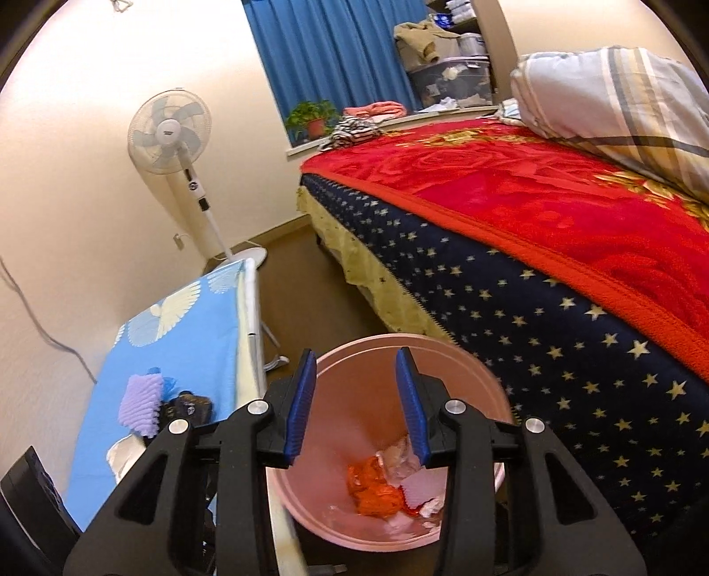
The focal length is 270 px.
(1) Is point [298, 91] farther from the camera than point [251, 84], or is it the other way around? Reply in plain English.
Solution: Out of point [298, 91] and point [251, 84], the one further from the camera is point [298, 91].
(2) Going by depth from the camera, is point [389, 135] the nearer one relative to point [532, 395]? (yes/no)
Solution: no
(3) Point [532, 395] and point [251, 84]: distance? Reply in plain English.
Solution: The actual distance between point [532, 395] and point [251, 84] is close to 69.9 inches.
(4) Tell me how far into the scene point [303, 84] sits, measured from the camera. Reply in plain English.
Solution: The distance from the camera to point [303, 84] is 67.3 inches.
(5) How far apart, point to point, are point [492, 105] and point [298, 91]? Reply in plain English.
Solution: In the real scene, point [492, 105] and point [298, 91] are separated by 64.6 inches, point to point.
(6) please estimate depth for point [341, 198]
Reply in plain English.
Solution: In this image, the depth of point [341, 198] is roughly 20.9 inches.
